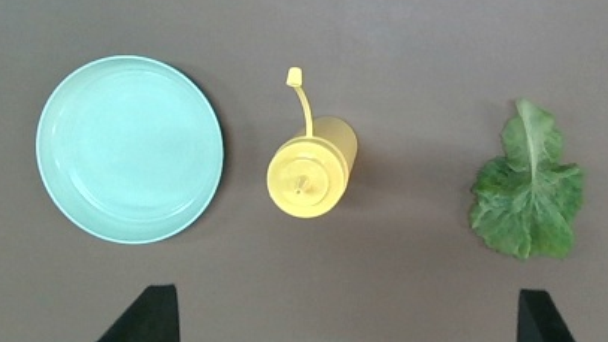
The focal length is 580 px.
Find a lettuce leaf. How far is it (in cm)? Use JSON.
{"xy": [529, 187], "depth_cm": 59.3}
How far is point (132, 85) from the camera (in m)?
0.608
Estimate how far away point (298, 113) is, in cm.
61.6
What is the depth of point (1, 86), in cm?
62.3
